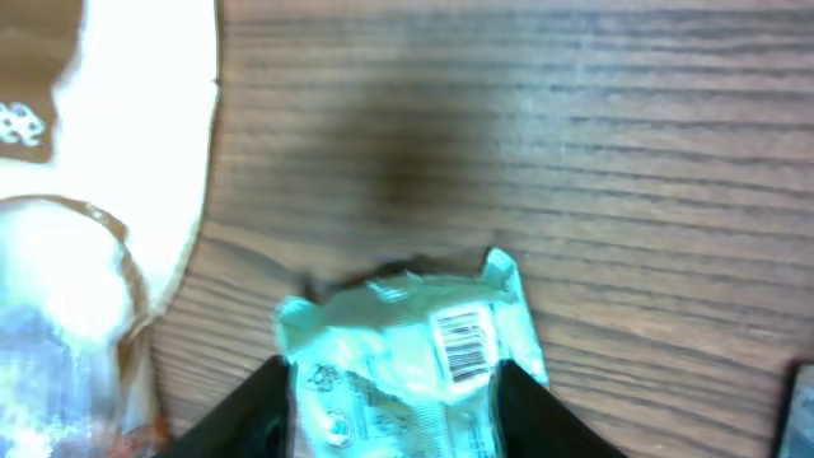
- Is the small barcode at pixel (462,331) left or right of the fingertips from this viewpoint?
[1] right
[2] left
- 1
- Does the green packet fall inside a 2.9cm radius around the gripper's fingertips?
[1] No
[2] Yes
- 2
